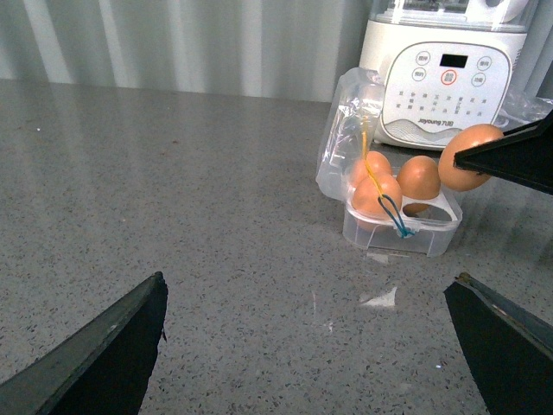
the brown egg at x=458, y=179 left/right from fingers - 137 mm right
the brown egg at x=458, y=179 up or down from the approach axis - down
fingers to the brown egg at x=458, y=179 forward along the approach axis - 172 mm
